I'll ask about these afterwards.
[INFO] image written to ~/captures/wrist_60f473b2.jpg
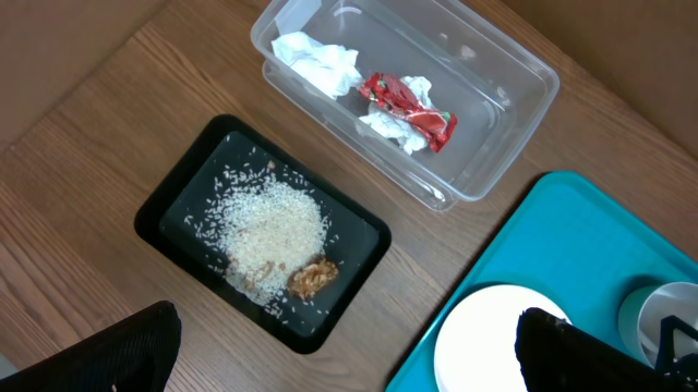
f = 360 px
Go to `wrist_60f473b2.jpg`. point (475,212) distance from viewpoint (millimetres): 476
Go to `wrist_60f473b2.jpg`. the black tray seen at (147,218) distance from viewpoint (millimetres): 441
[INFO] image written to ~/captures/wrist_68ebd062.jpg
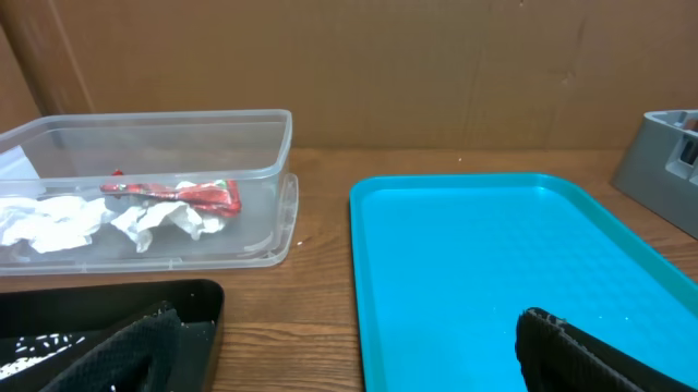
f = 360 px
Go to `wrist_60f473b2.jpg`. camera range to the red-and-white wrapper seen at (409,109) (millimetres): 434
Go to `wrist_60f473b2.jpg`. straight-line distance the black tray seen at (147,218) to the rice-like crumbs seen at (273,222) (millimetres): 155
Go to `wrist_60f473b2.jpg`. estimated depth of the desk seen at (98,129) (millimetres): 467
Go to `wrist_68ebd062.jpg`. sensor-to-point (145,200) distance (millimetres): 319
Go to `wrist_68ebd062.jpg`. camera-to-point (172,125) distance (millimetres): 455
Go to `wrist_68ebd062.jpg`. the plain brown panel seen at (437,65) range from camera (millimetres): 546
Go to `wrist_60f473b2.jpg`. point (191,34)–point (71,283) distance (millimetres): 363
